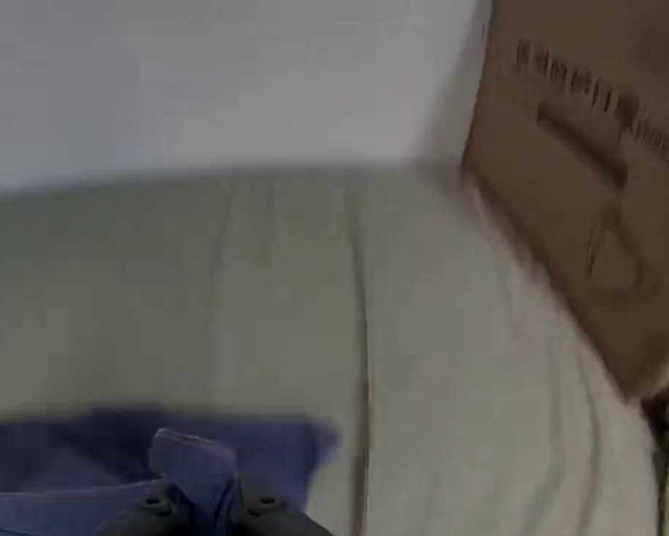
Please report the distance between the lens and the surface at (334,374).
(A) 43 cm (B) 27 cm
A
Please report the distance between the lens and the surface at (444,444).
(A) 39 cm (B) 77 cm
A
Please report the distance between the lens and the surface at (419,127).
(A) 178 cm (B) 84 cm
B
